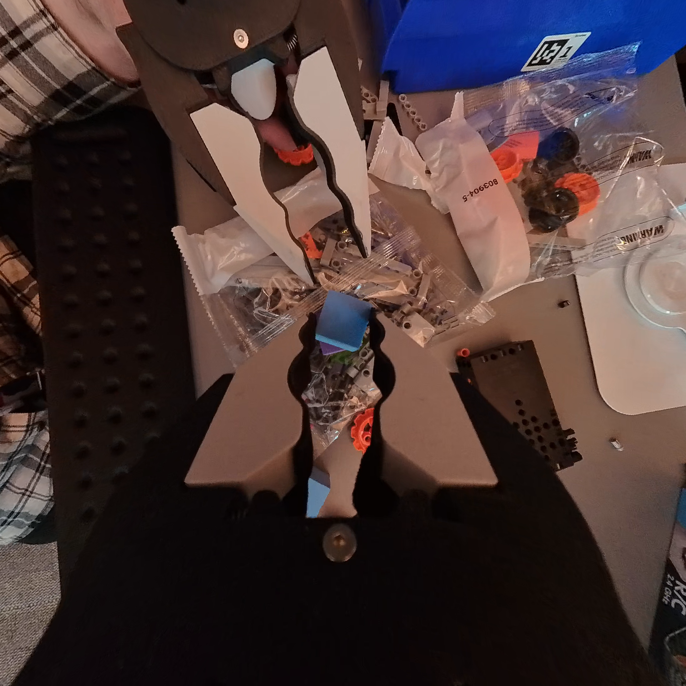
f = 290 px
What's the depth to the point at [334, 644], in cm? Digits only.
3.9
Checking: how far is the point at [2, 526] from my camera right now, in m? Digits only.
0.323
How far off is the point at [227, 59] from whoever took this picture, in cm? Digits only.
12.4
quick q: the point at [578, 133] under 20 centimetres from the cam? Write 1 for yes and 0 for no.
0
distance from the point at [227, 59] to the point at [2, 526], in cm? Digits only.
50.8
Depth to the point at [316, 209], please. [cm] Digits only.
22.8
